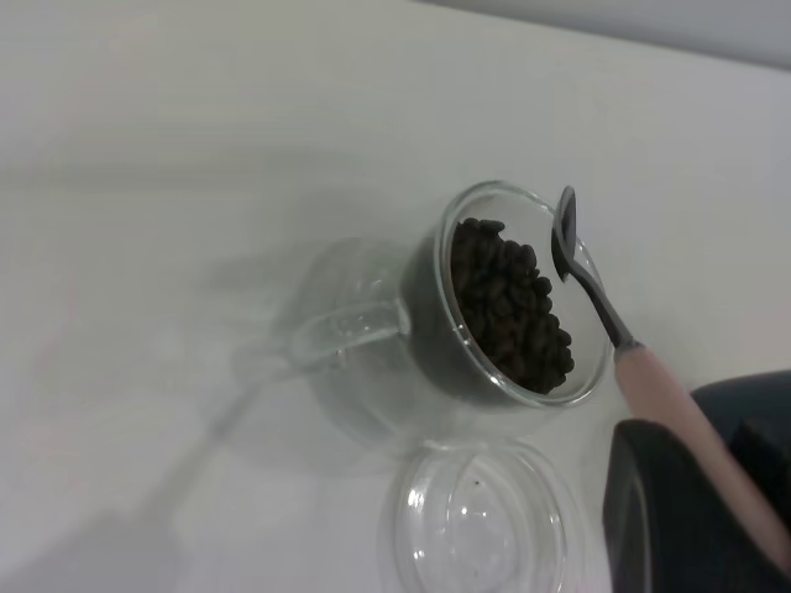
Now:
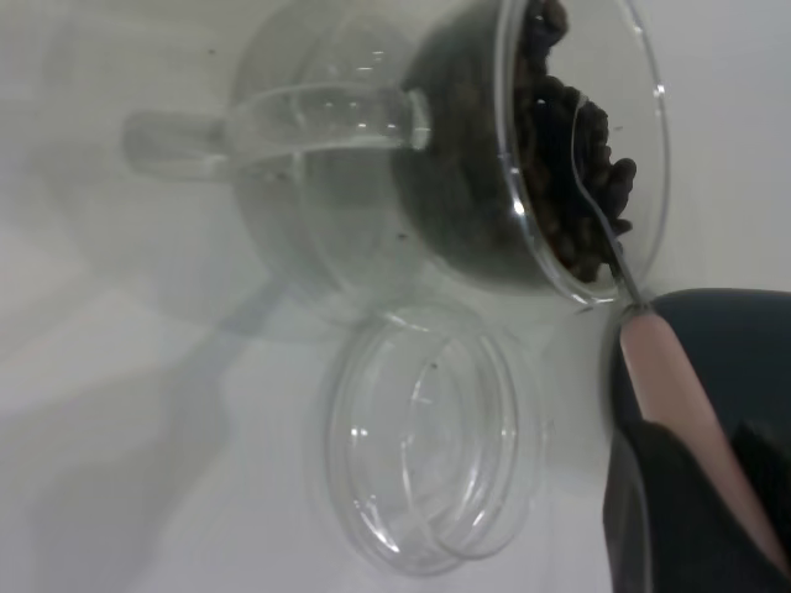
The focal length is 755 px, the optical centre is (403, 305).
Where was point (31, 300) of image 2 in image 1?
[185, 475]
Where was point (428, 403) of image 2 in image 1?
[479, 513]
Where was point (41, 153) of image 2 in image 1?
[182, 383]
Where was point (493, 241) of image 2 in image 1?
[469, 381]
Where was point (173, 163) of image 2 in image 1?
[262, 372]
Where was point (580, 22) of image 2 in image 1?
[514, 223]
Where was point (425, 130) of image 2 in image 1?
[407, 320]
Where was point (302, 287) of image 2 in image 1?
[362, 438]
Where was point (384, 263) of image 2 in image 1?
[422, 411]
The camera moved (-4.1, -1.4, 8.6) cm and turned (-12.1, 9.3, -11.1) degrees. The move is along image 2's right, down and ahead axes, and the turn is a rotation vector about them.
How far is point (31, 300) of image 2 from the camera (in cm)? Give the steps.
Match in image 1: (185, 475)
Lens distortion: small
Without the rotation = (185, 475) rotated by (12.1, -9.3, 11.1) degrees = (36, 260)
Disparity in y = 260 − 300 = -40 px
Pixels from centre = 260 − 305 = -45 px
Depth = (focal length × move down − pixels from centre × move ahead) ÷ disparity = (755 × (-1.4) − (-45) × 8.6) ÷ (-40) = (-1057 − (-387)) ÷ (-40) = -670 ÷ (-40) = 16.8 cm
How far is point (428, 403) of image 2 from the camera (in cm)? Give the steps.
Match in image 1: (479, 513)
Lens distortion: small
Without the rotation = (479, 513) rotated by (12.1, -9.3, 11.1) degrees = (331, 348)
Disparity in x = 331 − 428 = -97 px
Pixels from centre = 331 − 403 = -72 px
Depth = (focal length × move right − pixels from centre × move ahead) ÷ disparity = (755 × (-4.1) − (-72) × 8.6) ÷ (-97) = (-3095.5 − (-619.2)) ÷ (-97) = -2476.3 ÷ (-97) = 25.5 cm
